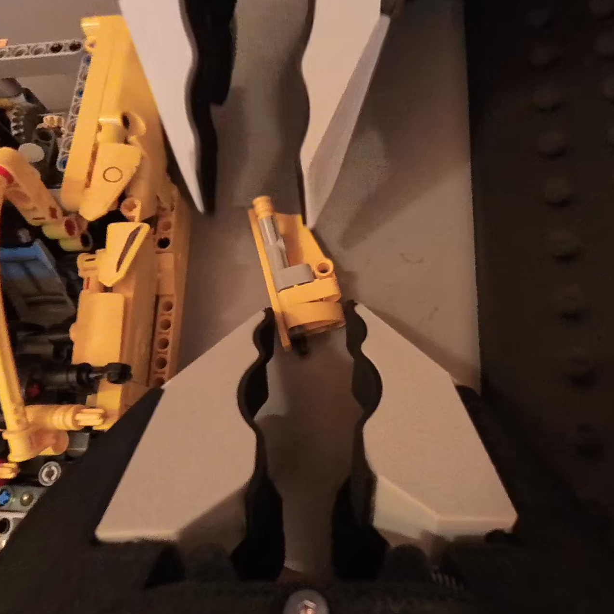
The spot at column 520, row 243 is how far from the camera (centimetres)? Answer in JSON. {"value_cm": 14.1}
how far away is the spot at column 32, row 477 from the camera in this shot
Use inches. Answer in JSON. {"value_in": 5.2}
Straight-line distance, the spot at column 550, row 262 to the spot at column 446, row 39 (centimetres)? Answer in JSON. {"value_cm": 13.7}
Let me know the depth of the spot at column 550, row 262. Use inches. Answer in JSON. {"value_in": 5.3}
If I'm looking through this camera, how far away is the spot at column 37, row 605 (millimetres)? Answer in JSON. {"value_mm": 51}
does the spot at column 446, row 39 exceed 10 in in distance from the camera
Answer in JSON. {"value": false}
